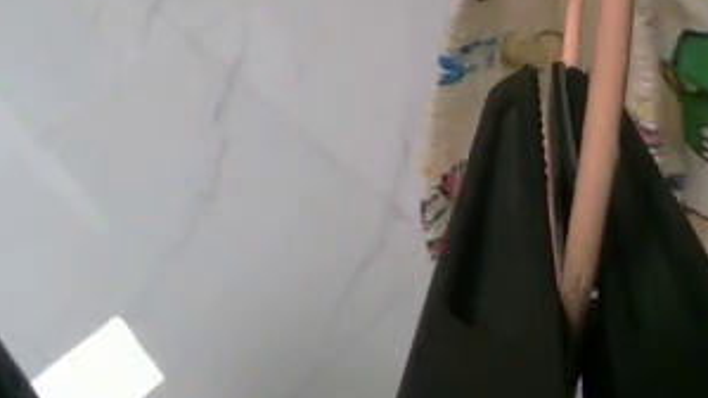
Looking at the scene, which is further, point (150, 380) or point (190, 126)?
point (190, 126)

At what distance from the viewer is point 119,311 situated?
52.95 inches

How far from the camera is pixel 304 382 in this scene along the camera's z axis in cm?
120.6

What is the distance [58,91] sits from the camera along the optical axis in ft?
5.472

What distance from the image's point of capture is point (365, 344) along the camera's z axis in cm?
121.4

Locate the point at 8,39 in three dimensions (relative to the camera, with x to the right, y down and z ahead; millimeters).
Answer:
(-753, -359, 1796)

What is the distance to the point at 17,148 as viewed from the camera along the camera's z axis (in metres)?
1.593

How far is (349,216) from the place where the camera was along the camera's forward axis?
1.352 metres

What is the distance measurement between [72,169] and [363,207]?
57.5cm

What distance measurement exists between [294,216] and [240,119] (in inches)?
10.51

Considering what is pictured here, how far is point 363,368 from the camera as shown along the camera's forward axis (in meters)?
1.193

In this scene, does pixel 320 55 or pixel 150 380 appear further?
pixel 320 55

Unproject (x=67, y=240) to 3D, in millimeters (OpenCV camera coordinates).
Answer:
(-490, 66, 1446)

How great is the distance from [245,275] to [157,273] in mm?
153

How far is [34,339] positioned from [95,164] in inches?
13.50

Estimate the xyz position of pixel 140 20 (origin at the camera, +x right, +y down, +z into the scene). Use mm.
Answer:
(-464, -400, 1755)

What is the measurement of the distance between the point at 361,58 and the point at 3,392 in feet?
3.875

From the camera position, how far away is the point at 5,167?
157.4 cm

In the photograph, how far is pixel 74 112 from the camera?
5.320 ft

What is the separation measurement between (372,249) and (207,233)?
29.7cm

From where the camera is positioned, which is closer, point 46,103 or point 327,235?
point 327,235
